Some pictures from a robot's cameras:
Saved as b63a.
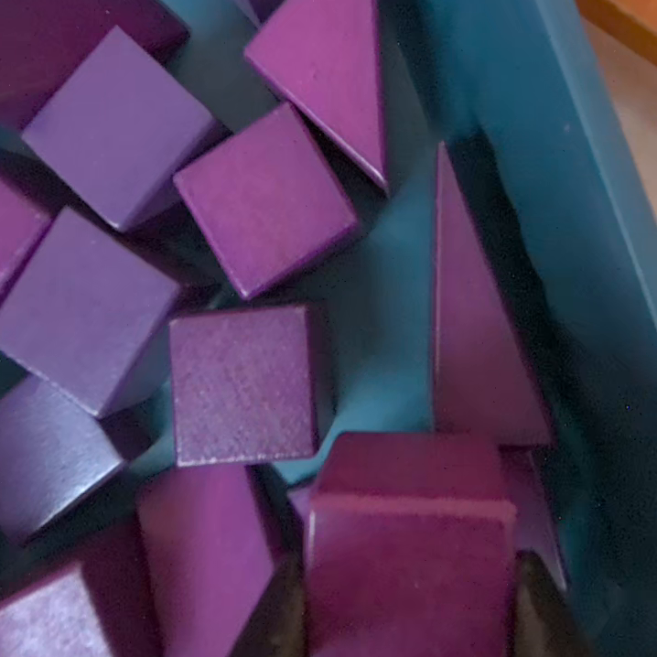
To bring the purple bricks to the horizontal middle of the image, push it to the right.
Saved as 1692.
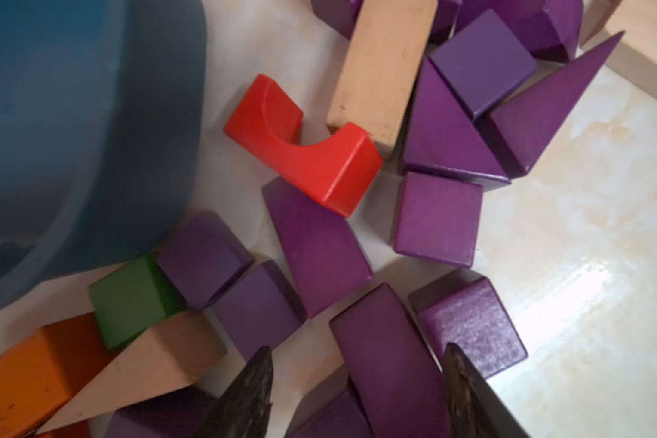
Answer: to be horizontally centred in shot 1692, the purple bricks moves left.
